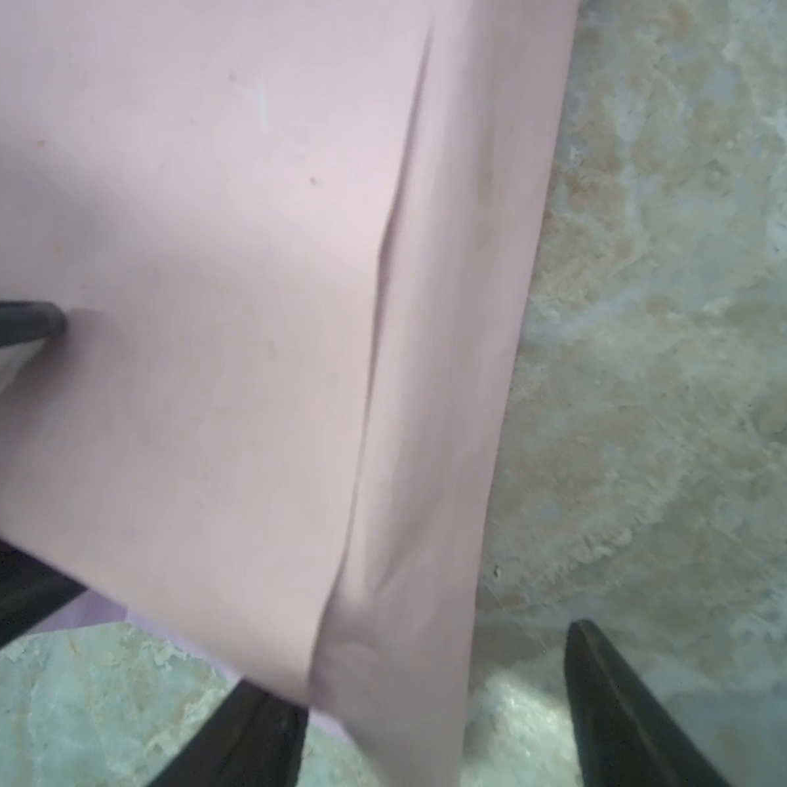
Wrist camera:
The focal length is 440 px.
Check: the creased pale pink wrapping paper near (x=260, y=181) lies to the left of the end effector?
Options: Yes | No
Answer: Yes
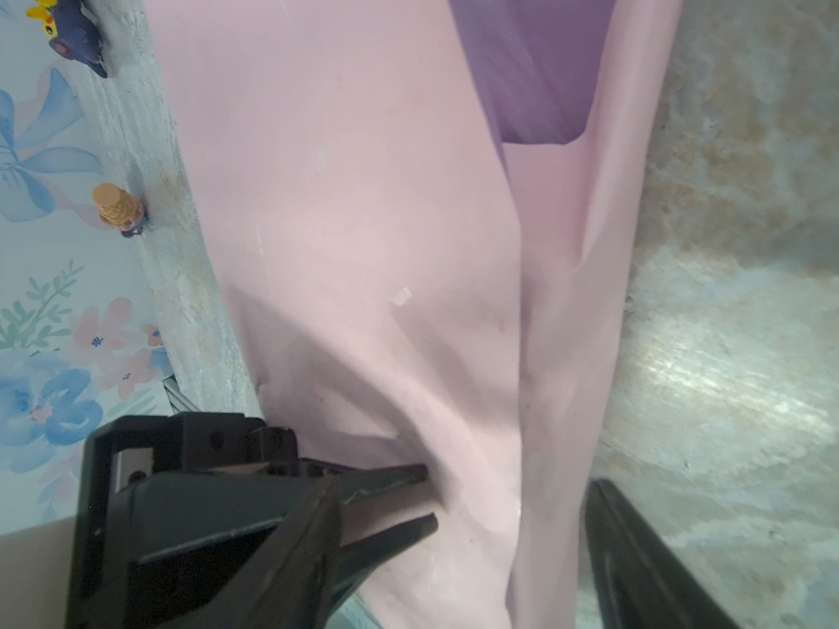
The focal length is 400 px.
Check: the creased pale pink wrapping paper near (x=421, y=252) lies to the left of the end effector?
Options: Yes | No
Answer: Yes
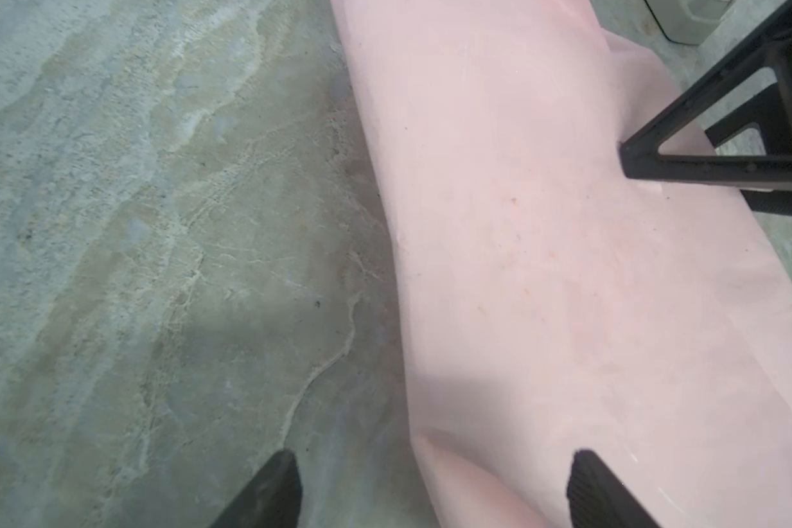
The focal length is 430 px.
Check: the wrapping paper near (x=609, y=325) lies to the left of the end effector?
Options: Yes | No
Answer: No
